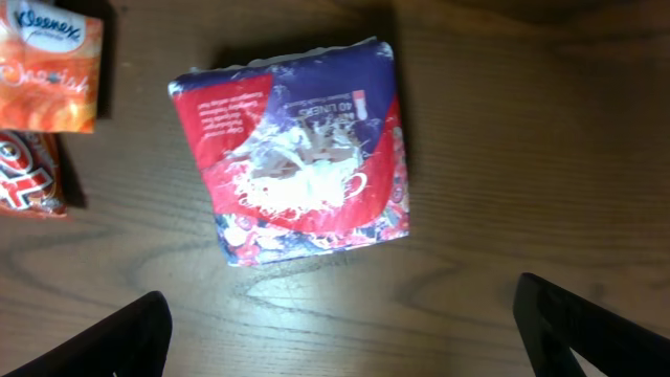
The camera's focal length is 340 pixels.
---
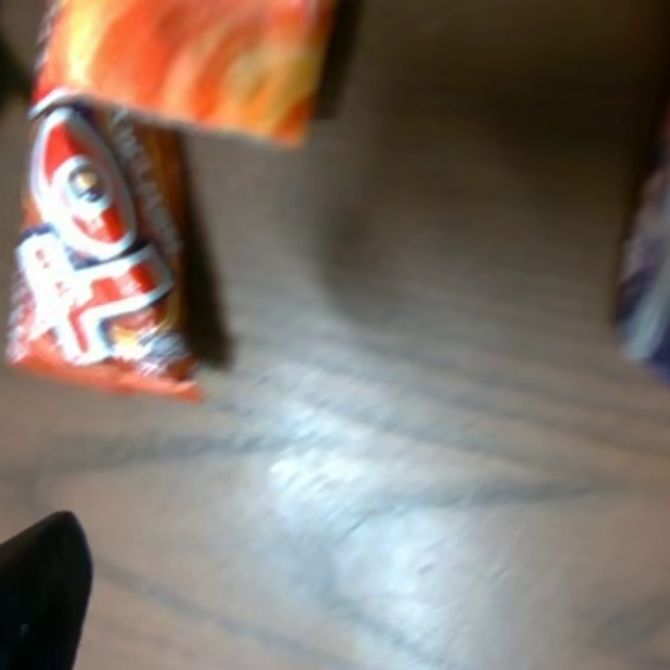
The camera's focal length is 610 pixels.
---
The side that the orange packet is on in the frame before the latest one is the left.
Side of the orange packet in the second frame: left.
